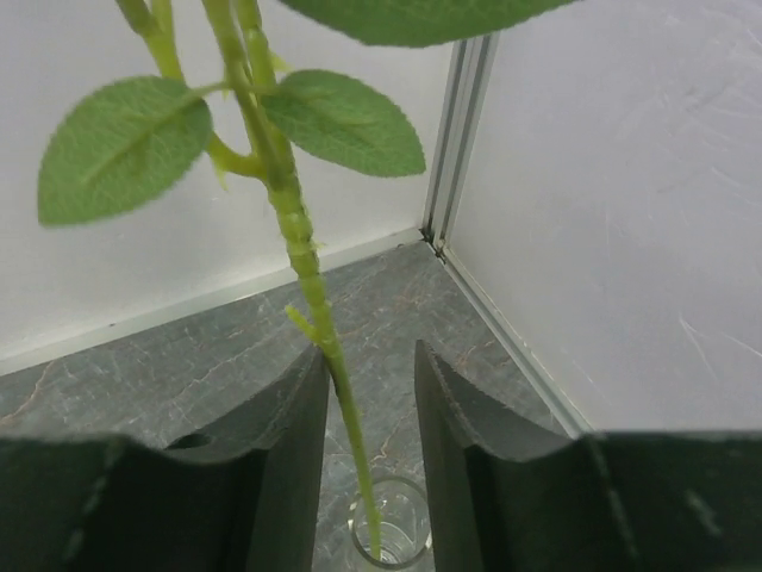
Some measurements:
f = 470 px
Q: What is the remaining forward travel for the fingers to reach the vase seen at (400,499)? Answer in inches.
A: 1.4 inches
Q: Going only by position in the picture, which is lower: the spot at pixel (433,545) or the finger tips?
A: the spot at pixel (433,545)
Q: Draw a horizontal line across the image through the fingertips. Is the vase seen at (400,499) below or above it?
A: below
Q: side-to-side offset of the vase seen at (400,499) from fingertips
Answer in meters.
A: right: 0.020 meters
